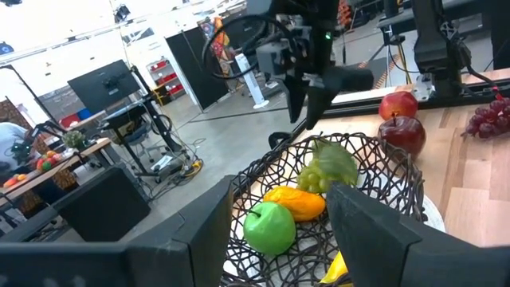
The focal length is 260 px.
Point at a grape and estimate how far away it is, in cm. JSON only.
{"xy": [496, 106], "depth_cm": 45.1}
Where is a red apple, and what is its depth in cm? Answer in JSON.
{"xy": [399, 103], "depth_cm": 56.9}
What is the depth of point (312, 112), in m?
0.38
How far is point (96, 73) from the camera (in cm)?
277.5
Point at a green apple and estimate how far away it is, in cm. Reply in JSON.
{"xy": [269, 226], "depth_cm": 38.1}
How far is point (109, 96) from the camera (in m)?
2.89
